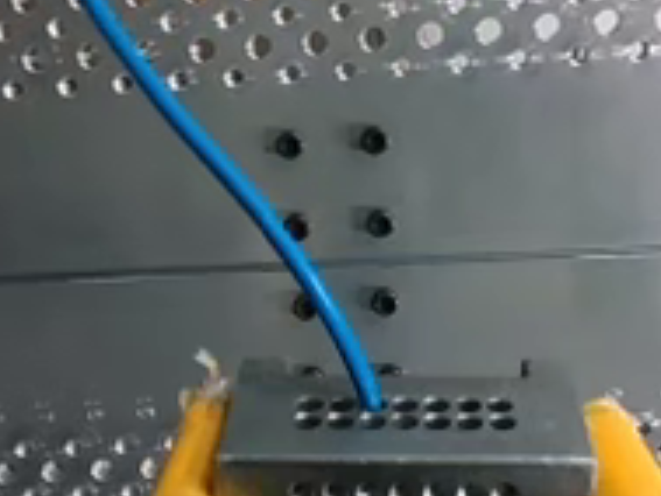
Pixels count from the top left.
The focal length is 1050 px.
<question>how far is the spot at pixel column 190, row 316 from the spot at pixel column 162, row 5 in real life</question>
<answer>11.3 cm</answer>
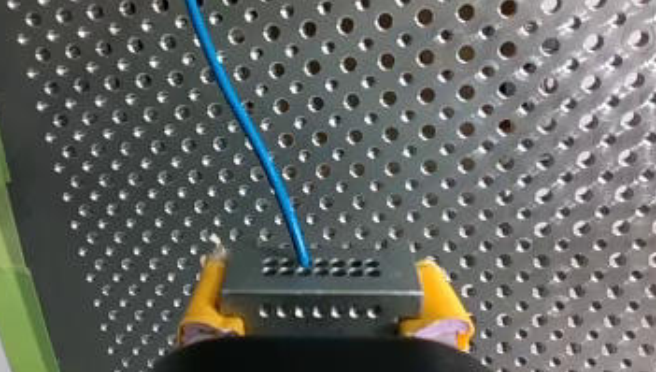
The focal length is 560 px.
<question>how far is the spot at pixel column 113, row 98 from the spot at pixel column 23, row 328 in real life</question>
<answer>20.2 cm</answer>
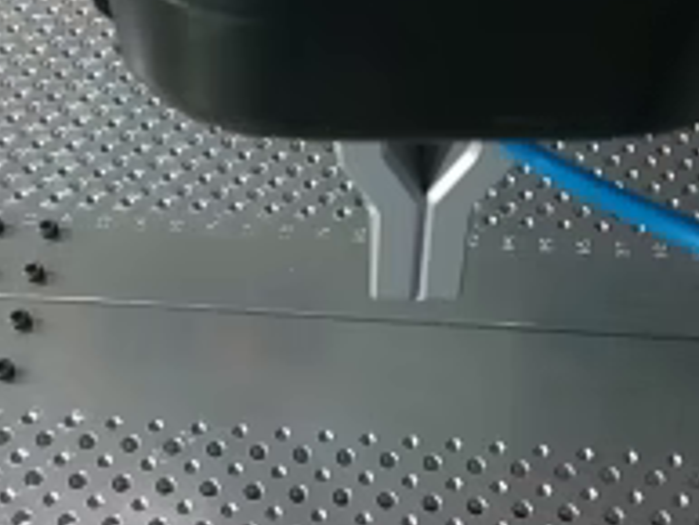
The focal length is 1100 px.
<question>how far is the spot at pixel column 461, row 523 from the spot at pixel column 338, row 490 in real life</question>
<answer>5.6 cm</answer>
